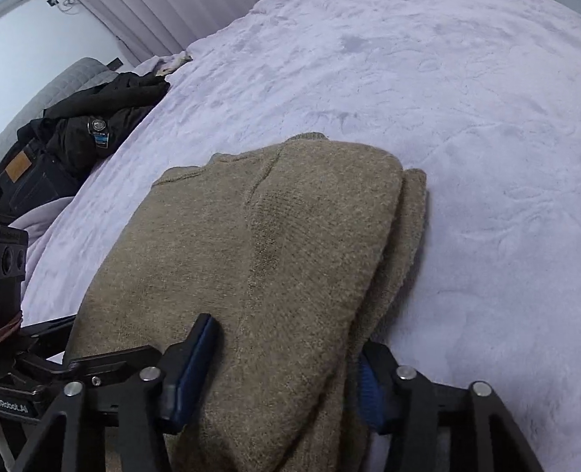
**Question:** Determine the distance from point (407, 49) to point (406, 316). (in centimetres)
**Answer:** 25.7 centimetres.

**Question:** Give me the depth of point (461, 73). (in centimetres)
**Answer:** 16.4 centimetres.

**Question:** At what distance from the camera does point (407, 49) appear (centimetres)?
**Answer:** 21.1 centimetres.

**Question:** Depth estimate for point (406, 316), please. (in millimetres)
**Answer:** 102 millimetres.

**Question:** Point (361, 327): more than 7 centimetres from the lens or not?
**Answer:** Yep.

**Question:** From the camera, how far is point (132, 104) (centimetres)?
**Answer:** 57.7 centimetres.

